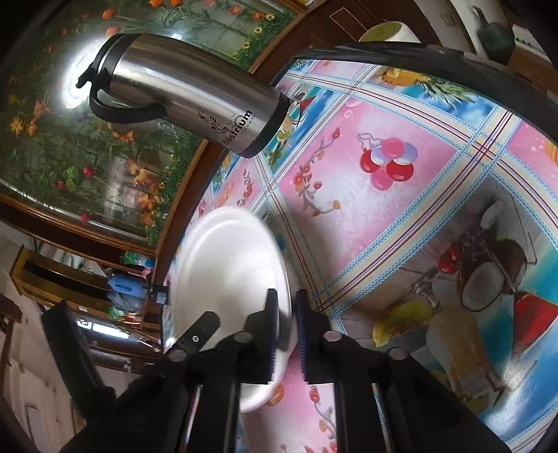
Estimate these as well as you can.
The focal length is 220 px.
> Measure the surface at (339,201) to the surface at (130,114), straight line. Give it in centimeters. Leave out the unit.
24.7
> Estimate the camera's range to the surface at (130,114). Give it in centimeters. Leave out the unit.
16.8
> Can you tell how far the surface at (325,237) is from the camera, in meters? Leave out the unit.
0.154
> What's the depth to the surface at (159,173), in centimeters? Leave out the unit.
106.7
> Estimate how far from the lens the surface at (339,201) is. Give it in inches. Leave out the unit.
6.0
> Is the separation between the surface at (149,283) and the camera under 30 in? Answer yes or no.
no
